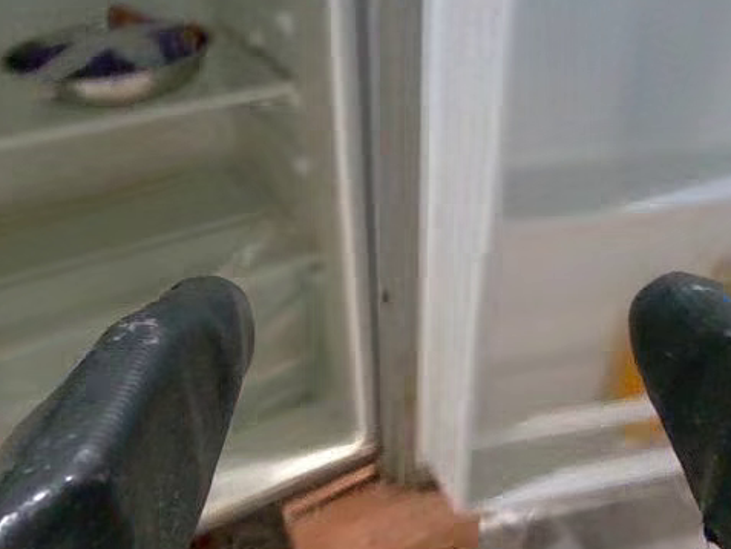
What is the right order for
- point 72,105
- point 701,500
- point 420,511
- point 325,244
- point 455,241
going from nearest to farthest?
point 701,500, point 455,241, point 72,105, point 325,244, point 420,511

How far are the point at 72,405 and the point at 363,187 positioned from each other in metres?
0.457

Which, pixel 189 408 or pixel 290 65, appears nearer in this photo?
pixel 189 408

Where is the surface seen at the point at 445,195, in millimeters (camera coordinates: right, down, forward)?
(54, -53, 418)

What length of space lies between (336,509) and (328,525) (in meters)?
0.021

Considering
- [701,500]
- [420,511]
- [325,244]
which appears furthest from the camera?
[420,511]

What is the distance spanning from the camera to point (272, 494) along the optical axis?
722 millimetres

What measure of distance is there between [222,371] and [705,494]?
0.218 feet

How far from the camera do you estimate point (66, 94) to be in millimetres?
501

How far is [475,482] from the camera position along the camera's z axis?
1.997 ft

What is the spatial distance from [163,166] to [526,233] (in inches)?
21.14

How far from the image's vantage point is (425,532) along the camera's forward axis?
0.720 meters

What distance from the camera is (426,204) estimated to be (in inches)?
18.06

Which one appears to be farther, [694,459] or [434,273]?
[434,273]

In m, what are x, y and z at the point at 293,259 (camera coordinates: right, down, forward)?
(-0.076, -0.015, 0.666)

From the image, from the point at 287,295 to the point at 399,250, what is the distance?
0.207m

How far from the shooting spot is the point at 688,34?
1.360 ft

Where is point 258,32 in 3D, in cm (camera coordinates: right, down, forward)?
(-9.7, -21.9, 57.5)

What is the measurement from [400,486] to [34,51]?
0.589 meters

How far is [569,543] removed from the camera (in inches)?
35.20

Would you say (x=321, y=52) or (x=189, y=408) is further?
(x=321, y=52)

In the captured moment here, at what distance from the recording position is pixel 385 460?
2.394 feet

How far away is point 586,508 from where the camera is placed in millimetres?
933
